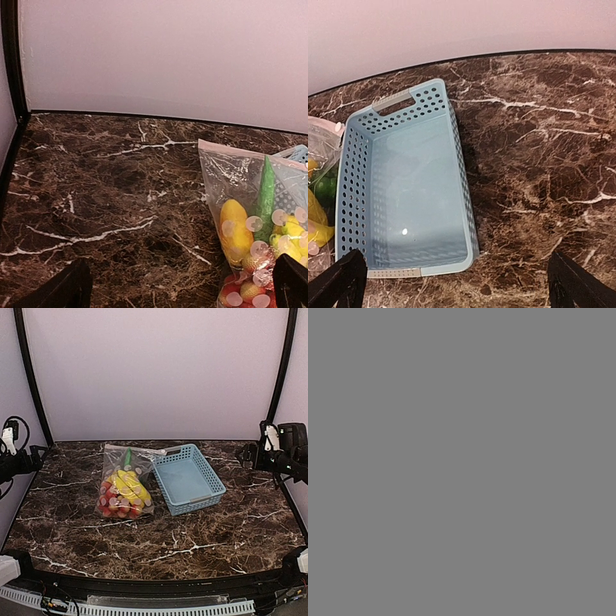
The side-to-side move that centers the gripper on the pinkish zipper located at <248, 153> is 123mm to the right.
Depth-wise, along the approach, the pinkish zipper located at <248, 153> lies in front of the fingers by 293mm.
